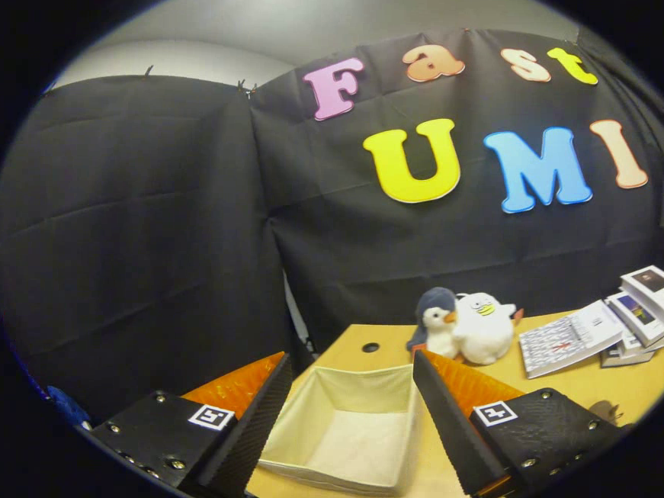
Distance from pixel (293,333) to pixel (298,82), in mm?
Estimated: 1345 mm.
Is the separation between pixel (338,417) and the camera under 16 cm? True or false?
False.
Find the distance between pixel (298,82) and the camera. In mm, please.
Approximately 916 mm.
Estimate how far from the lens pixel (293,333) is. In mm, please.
Estimated at 1081 mm.
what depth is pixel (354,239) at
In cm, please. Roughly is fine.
The depth is 95 cm.
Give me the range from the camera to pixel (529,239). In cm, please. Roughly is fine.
Close to 63 cm.
